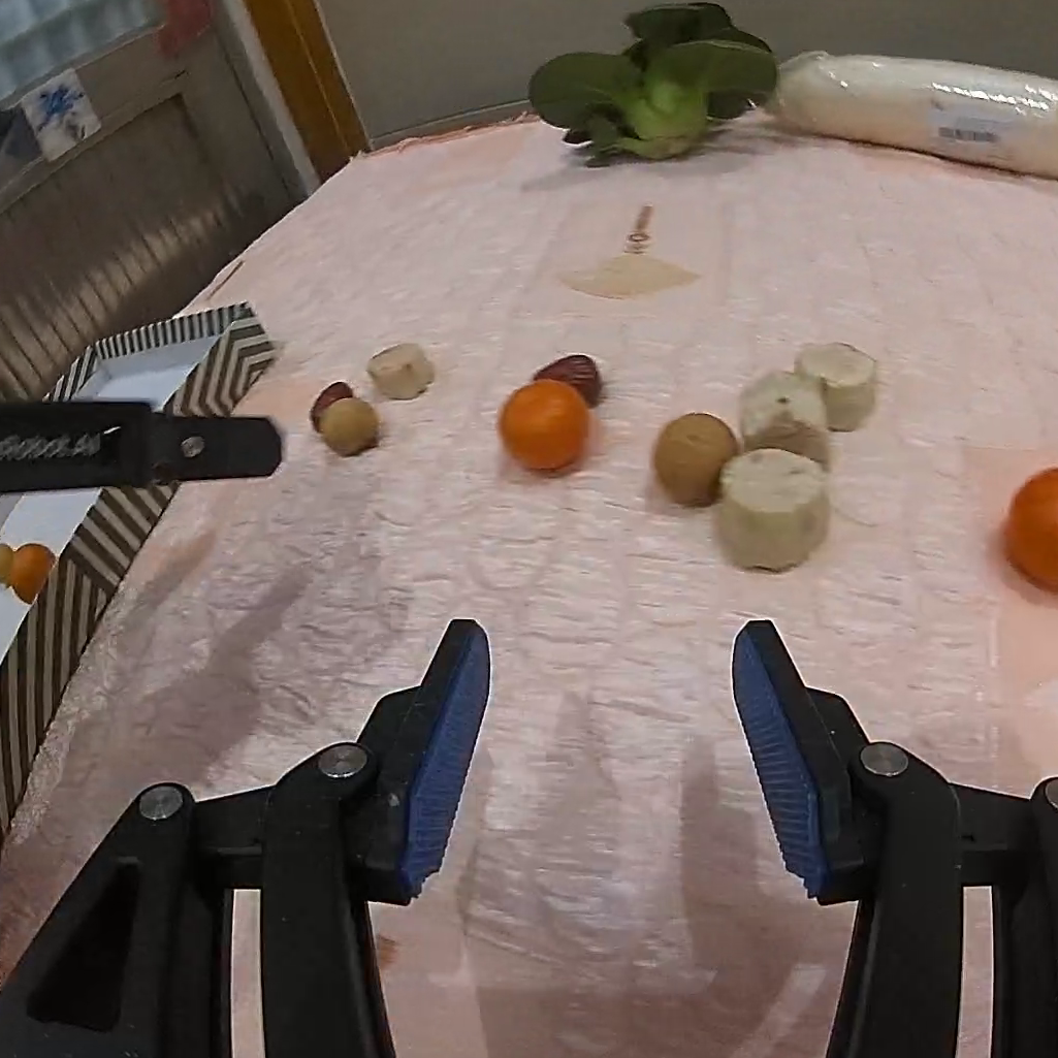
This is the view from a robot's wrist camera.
**Question:** Find which of the tan round fruit at column 696, row 445 and the leafy green vegetable at column 690, row 72 lies farther from the camera.
1. the leafy green vegetable
2. the tan round fruit
**Answer:** 1.

**Question:** How wide is the tan round fruit at column 696, row 445 where the fingers would close on it?
**Answer:** 0.023 m.

